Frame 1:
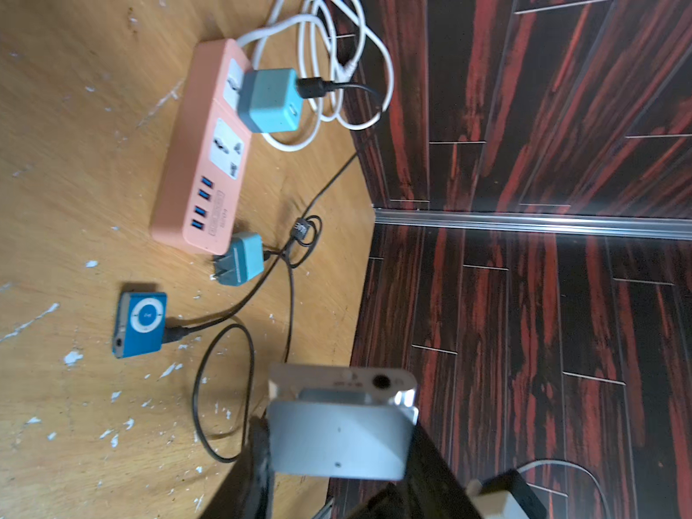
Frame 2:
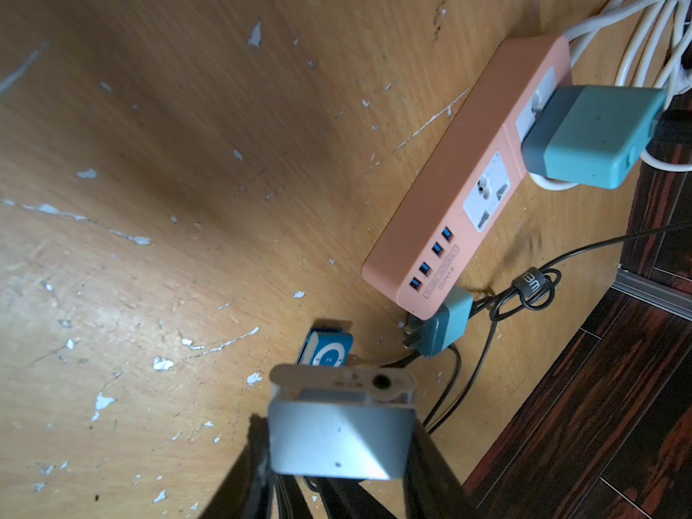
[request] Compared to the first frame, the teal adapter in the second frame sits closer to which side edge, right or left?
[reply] right
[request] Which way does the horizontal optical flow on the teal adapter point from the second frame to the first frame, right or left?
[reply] left
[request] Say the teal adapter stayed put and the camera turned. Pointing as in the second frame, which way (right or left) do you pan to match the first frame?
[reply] right
